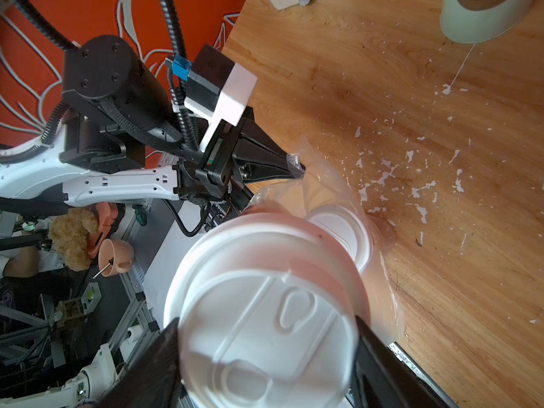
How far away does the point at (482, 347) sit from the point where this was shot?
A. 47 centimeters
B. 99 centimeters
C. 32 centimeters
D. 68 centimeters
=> C
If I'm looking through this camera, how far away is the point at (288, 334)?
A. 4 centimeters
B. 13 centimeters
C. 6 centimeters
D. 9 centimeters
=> D
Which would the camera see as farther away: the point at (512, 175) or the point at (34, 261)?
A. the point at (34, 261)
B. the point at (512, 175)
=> A
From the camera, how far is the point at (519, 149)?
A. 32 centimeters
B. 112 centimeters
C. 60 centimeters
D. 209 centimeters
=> A
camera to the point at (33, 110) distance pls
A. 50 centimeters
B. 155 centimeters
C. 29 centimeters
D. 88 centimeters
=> A
